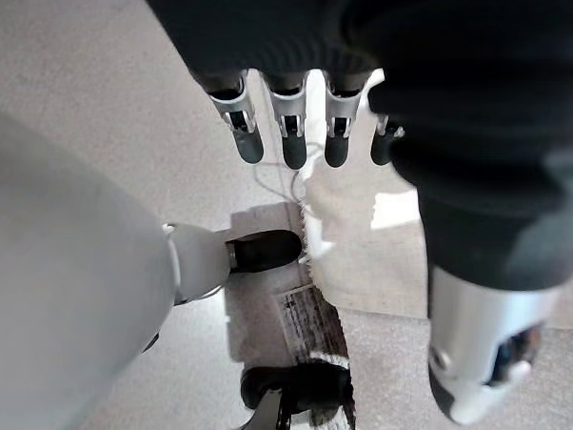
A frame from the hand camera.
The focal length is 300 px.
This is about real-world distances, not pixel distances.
Can you measure point [366, 233] to point [277, 55]?
25.9 cm
what depth is point [79, 247] at
15.1 cm
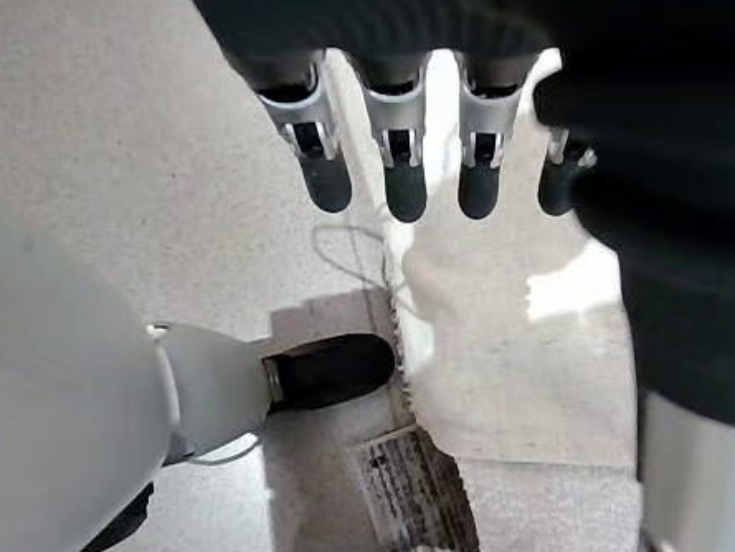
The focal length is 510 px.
Can you measure point [223, 453] to point [76, 192]?
33.8 cm
what depth is point [271, 76] at
12.2 cm
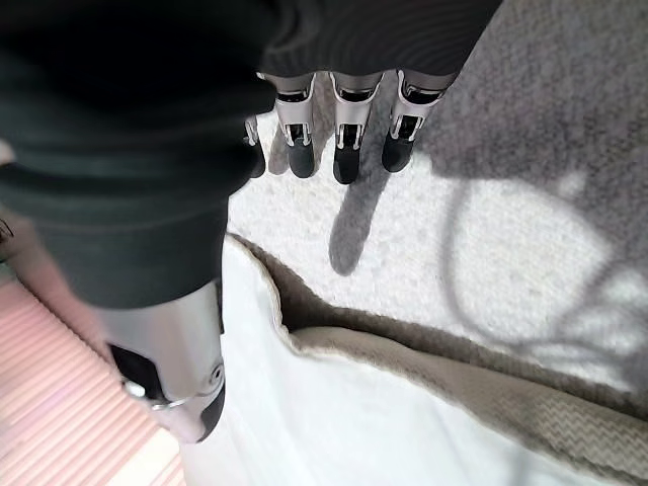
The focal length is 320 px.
Can you measure point [185, 168] to point [213, 322]?
3.8 cm
what depth is point [191, 360] at
7.5 cm
